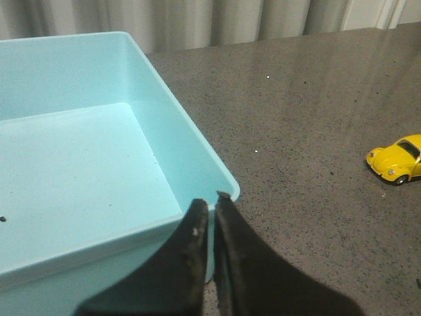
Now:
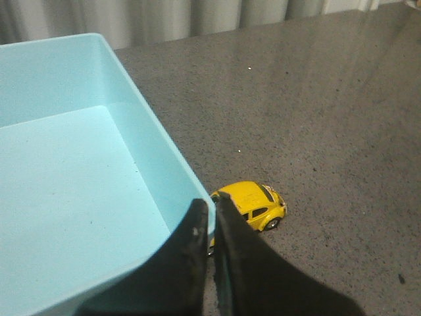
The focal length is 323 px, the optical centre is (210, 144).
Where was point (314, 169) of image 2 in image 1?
[331, 173]
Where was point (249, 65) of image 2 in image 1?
[268, 74]
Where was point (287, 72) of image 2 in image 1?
[305, 82]
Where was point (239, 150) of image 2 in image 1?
[256, 150]
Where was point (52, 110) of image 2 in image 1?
[77, 104]
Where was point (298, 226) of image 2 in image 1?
[314, 226]
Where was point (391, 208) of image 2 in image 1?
[409, 214]
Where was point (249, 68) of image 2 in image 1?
[268, 76]
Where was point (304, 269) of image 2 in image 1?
[320, 267]
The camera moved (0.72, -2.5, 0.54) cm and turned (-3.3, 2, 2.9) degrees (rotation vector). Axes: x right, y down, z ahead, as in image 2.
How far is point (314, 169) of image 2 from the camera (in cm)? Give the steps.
Match in image 1: (331, 173)
Lens distortion: small
With the camera's turn undone = (331, 173) rotated by (3.3, -2, -2.9) degrees = (319, 148)
Shift in y = 148 − 169 = -21 px
Pixels from centre = 148 − 144 = 4 px
Depth = (focal length × move down − pixels from centre × move ahead) / shift = (323 × (-2.5) − 4 × 0.54) / (-21) = (-807.5 − 2.16) / (-21) = -809.66 / (-21) = 38.6 cm
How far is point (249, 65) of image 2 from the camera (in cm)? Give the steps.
Match in image 1: (268, 74)
Lens distortion: small
With the camera's turn undone = (268, 74) rotated by (3.3, -2, -2.9) degrees = (253, 52)
Shift in y = 52 − 65 = -13 px
Pixels from centre = 52 − 144 = -92 px
Depth = (focal length × move down − pixels from centre × move ahead) / shift = (323 × (-2.5) − (-92) × 0.54) / (-13) = (-807.5 − (-49.68)) / (-13) = -757.82 / (-13) = 58.3 cm
